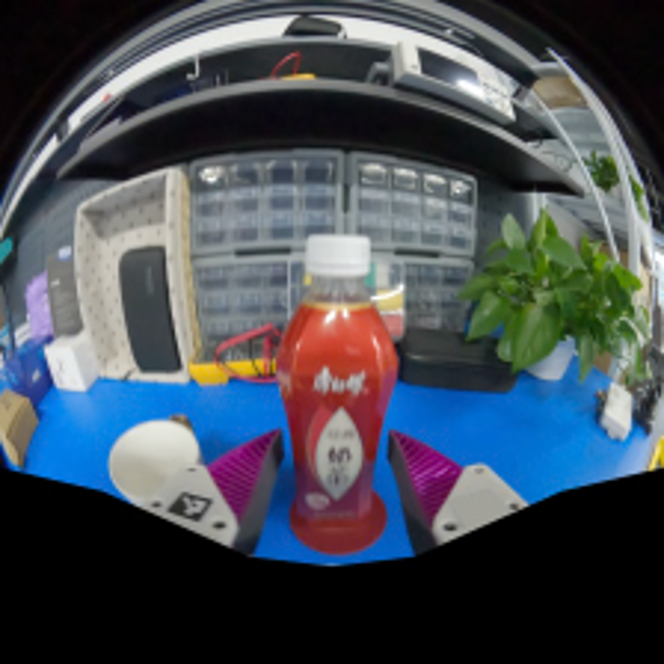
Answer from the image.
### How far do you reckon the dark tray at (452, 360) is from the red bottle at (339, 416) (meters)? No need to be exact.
0.29 meters

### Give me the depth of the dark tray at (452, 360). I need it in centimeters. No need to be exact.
36 centimeters

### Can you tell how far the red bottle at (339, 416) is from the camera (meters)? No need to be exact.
0.12 meters

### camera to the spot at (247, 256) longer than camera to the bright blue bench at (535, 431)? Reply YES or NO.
YES

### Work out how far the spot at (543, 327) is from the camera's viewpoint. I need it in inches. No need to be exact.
10 inches

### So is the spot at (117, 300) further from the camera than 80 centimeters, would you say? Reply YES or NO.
NO

